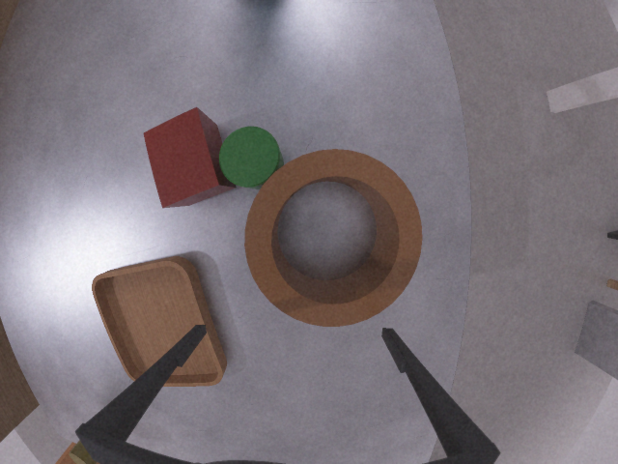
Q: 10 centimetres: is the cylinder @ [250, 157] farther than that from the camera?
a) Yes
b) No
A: a) Yes
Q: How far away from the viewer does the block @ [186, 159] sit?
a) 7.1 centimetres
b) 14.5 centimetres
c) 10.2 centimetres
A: b) 14.5 centimetres
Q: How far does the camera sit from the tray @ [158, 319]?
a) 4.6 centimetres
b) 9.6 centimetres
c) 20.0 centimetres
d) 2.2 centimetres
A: c) 20.0 centimetres
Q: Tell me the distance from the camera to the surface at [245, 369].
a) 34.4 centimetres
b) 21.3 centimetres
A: b) 21.3 centimetres
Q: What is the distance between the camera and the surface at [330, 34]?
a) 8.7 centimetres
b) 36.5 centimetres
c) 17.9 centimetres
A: c) 17.9 centimetres
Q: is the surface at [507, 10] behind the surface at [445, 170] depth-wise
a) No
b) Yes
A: b) Yes
